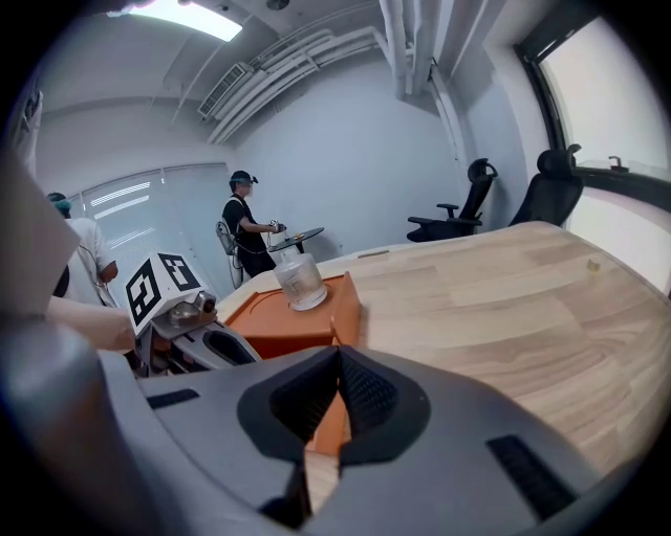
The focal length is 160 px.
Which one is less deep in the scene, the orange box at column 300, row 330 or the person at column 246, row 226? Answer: the orange box
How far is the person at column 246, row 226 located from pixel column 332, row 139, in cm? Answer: 152.7 cm
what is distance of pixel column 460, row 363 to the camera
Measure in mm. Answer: 145 mm
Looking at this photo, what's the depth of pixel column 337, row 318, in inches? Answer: 7.6 in
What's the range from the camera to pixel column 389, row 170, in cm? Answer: 168.8 cm
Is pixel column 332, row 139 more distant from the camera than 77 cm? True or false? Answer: true
